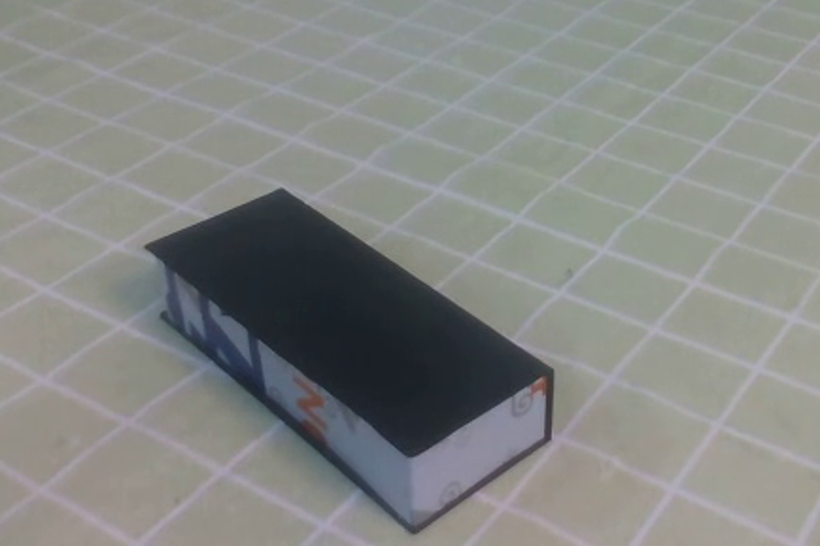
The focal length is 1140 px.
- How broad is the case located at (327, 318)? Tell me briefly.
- Probably around 3.0 inches.
